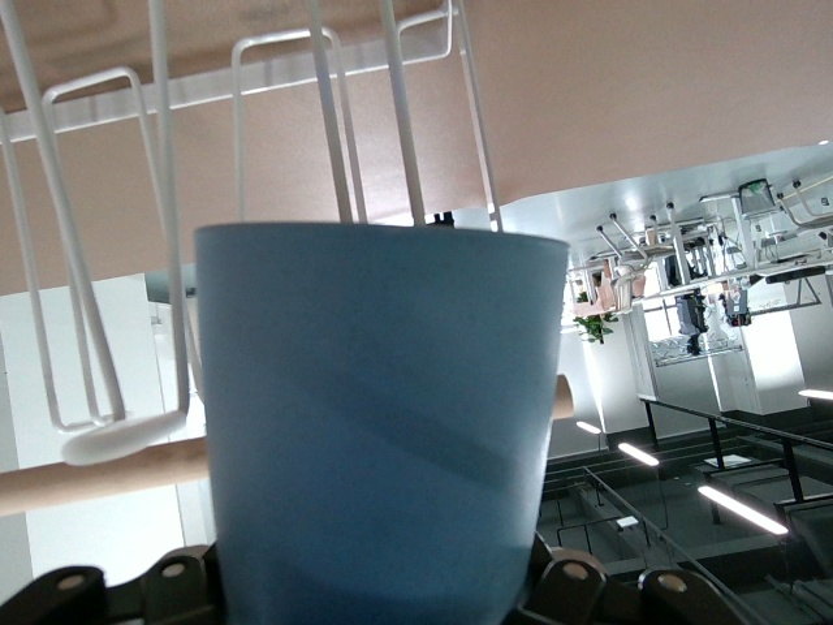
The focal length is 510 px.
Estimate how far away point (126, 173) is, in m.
0.32
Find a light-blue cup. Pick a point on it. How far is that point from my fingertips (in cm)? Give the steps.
Where the fingertips would meet: pixel (388, 509), depth ≈ 16.4 cm
Light-blue cup: pixel (380, 358), depth ≈ 7.7 cm
Ahead = object depth - fingertip depth = 7.7 - 16.4 = -8.7 cm
Right of the fingertips ≈ 0.4 cm
Down from the fingertips ≈ -5.6 cm
Total distance = √(ahead² + right² + down²) = √((-8.7)² + 0.4² + (-5.6)²) = 10.4 cm
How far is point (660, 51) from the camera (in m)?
0.29
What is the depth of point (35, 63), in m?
0.21
